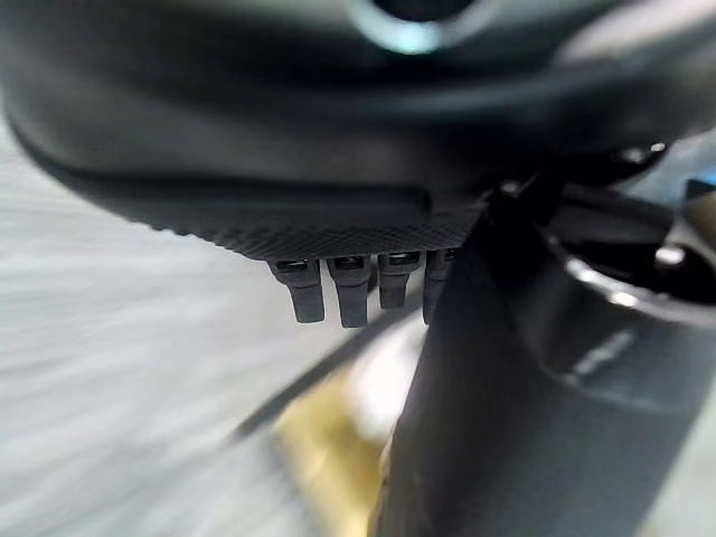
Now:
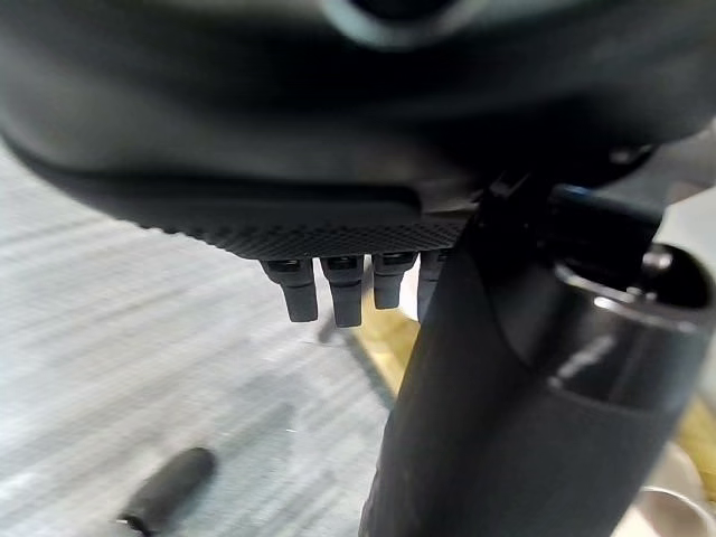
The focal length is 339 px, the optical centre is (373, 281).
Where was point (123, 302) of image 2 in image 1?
out of view
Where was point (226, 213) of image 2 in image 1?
on the gripper
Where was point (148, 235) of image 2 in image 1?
[14, 292]
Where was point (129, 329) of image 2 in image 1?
out of view
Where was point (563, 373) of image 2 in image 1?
moved
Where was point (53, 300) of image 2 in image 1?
out of view
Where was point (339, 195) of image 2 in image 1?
on the gripper
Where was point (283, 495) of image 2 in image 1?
out of view
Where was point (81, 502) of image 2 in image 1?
out of view
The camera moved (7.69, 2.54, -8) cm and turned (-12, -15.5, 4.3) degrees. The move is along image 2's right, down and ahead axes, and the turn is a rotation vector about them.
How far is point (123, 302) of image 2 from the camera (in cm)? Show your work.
In image 1: out of view, so can't triangulate
Depth ≈ 58.1 cm
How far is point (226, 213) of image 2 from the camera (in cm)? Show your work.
In image 1: it moves with the camera, so can't triangulate
Depth ≈ 6.5 cm
